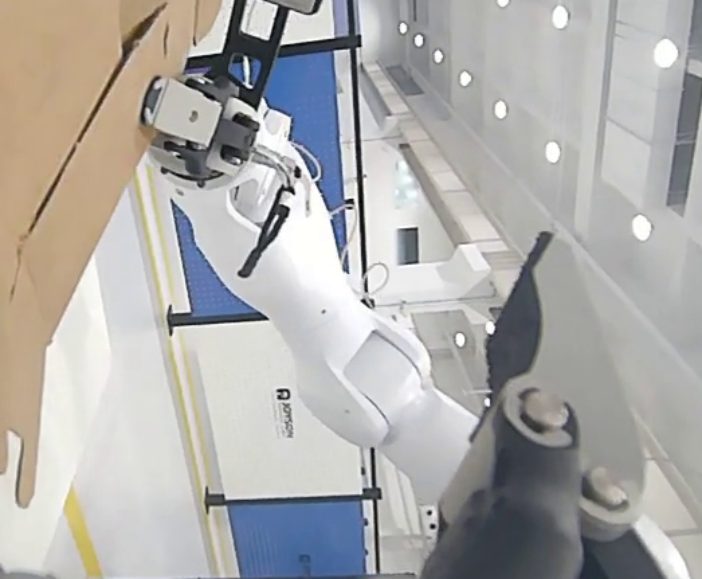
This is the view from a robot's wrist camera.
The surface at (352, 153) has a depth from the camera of 3.20 meters.
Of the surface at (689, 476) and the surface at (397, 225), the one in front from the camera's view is the surface at (689, 476).
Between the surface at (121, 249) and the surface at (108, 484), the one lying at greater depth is the surface at (121, 249).
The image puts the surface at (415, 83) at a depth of 6.93 meters.
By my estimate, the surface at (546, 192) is 6.05 meters from the camera.
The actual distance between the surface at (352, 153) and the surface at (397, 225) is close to 3.22 meters.
